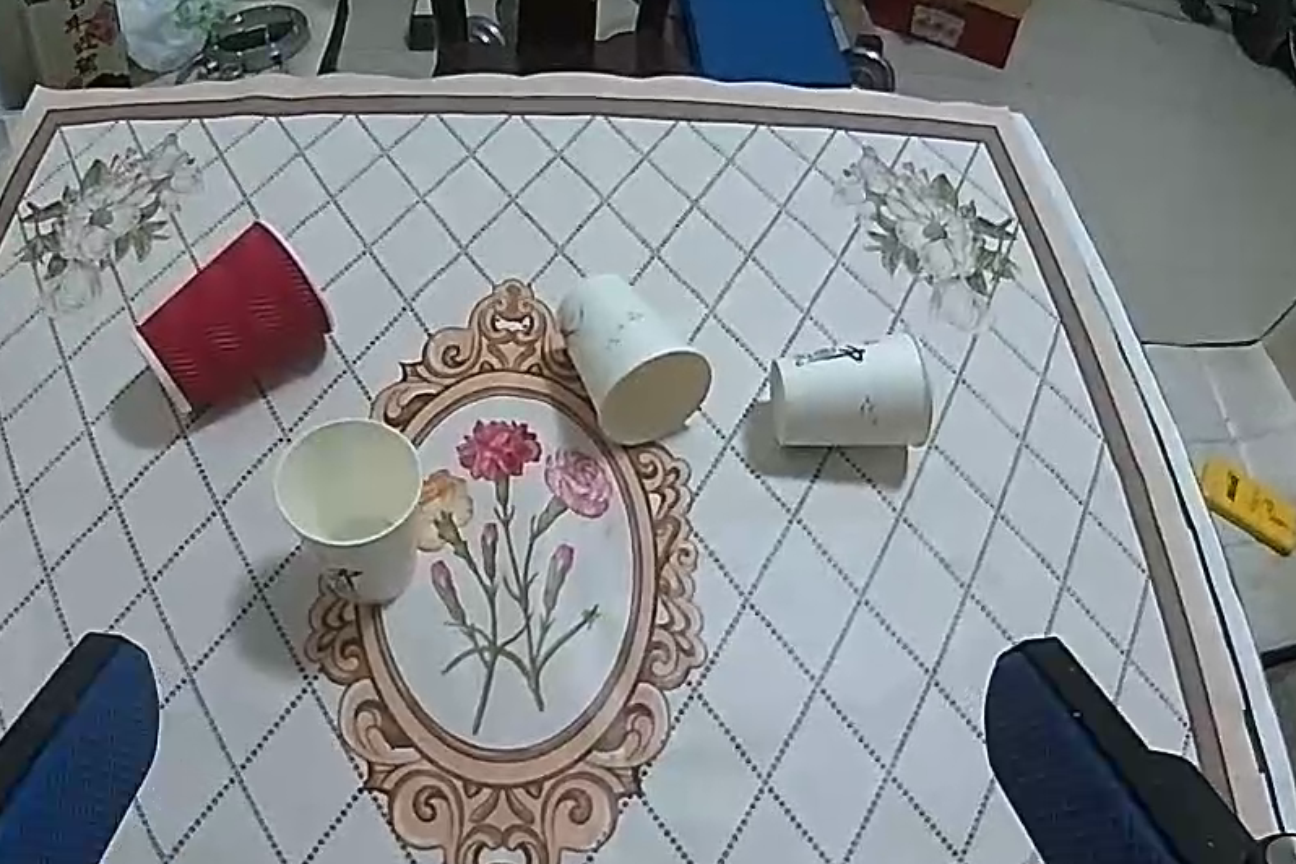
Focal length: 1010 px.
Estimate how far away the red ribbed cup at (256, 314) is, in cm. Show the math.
Actual size ≈ 10.7 cm
Edge pixels: (167, 383), (306, 276)
Apparent size = √((306 - 167)² + (383 - 276)²) = 175 px
Distance = focal length · actual size / apparent size = 1010 · 10.7 / 175 = 61.8 cm
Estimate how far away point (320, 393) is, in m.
0.628
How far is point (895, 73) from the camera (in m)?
2.159
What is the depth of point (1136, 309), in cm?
173.2
